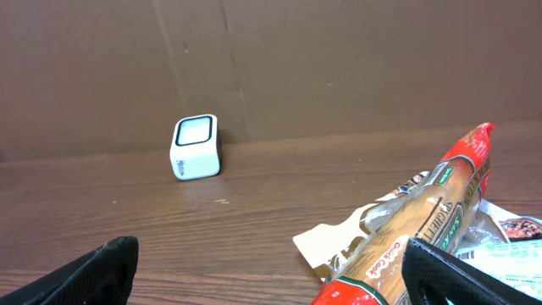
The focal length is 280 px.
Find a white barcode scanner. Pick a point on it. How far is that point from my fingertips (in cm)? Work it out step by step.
Where the fingertips would meet: at (267, 252), depth ≈ 9.5 cm
White barcode scanner: at (196, 143), depth ≈ 53.1 cm
Ahead = object depth - fingertip depth = 53.1 - 9.5 = 43.6 cm
Right of the fingertips ≈ -13.8 cm
Down from the fingertips ≈ -5.0 cm
Straight-line distance = sqrt(ahead^2 + right^2 + down^2) = sqrt(43.6^2 + (-13.8)^2 + (-5.0)^2) = 46.0 cm
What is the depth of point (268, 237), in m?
0.364
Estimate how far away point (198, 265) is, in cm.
33.8
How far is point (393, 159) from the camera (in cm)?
49.4
